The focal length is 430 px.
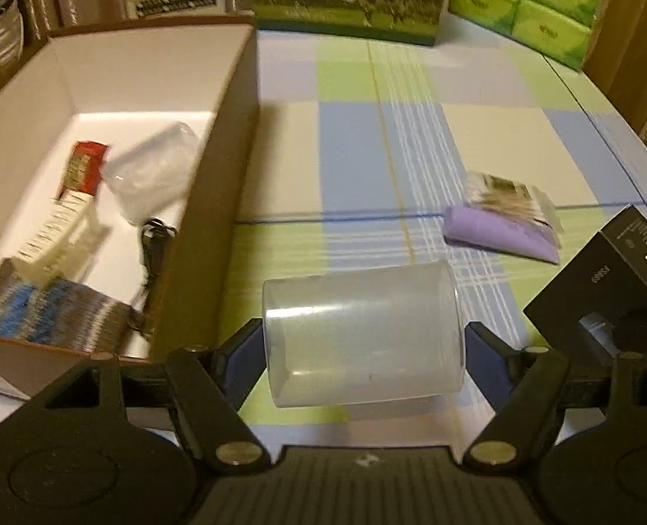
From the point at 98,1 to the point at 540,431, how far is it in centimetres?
169.6

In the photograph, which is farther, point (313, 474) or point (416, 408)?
point (416, 408)

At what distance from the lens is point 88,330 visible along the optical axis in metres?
0.27

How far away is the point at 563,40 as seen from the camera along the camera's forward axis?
1.739 feet

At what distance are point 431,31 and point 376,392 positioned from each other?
0.55m

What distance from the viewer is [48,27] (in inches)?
44.61

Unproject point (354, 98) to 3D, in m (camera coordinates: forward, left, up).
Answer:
(0.469, -0.033, 0.186)

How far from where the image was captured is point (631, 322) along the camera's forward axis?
152 mm

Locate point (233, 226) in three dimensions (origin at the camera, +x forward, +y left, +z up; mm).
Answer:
(351, 74, 29)

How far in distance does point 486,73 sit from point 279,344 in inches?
20.81

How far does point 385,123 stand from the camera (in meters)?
0.45

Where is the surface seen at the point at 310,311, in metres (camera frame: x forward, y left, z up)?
(0.145, 0.004, -0.016)

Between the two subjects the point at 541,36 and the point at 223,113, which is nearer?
the point at 223,113

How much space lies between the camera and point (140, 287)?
1.028 feet

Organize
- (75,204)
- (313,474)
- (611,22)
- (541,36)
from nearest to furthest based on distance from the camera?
(313,474), (75,204), (541,36), (611,22)

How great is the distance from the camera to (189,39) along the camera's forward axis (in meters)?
0.37

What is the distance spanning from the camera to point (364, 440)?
10.09 inches

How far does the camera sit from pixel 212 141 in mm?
253

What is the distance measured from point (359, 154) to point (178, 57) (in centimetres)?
21.0

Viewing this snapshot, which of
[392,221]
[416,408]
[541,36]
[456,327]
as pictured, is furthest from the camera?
[541,36]

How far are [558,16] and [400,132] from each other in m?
0.37

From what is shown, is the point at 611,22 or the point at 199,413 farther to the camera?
the point at 611,22

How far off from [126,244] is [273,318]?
0.24 meters
